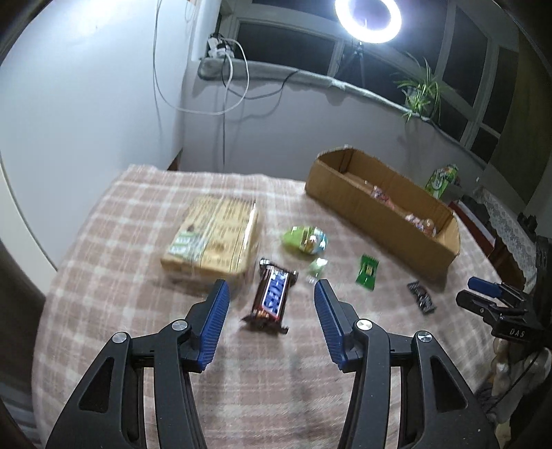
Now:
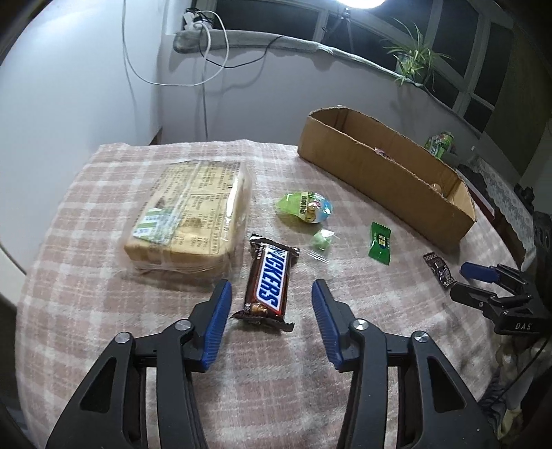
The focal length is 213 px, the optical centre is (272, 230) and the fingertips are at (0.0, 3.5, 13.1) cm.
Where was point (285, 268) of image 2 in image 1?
[285, 287]
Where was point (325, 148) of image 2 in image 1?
[328, 188]
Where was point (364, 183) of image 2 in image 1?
[359, 220]
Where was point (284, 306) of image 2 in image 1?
[281, 315]
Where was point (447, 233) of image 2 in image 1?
[431, 265]
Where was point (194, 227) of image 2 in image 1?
[219, 251]
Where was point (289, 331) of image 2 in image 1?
[284, 333]
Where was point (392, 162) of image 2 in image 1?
[384, 204]
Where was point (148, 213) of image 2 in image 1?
[181, 235]
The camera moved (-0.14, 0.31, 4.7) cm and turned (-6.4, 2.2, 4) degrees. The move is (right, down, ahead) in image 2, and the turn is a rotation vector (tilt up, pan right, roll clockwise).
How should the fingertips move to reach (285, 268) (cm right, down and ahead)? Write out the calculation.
Match in image 1: (285, 287)
Lens distortion: small
Without the rotation = (285, 287) rotated by (6.4, -2.2, -4) degrees = (280, 261)
Shift in y = 261 − 268 = -7 px, too small to triangulate
Depth ≈ 14.3 cm
Right of the camera = (x − centre x) × depth ÷ focal length = (285 − 272) × 14.3 ÷ 213 = 0.9 cm
Down from the camera = (y − centre y) × depth ÷ focal length = (268 − 230) × 14.3 ÷ 213 = 2.6 cm
From the fingertips = (right, down, depth) − fingertips = (0.9, 2.6, 14.3) − (0.0, 3.5, 13.1) = (0.9, -0.9, 1.2) cm
If I closed now, would that point be between the fingertips? maybe
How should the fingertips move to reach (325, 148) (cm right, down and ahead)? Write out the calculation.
Match in image 1: (328, 188)
Lens distortion: too large to triangulate
Depth ≈ 24.5 cm
Right of the camera ≈ 6.6 cm
Down from the camera ≈ -10.1 cm
From the fingertips = (right, down, depth) − fingertips = (6.6, -10.1, 24.5) − (0.0, 3.5, 13.1) = (6.6, -13.6, 11.4) cm
If I closed now, would that point be between the fingertips? no
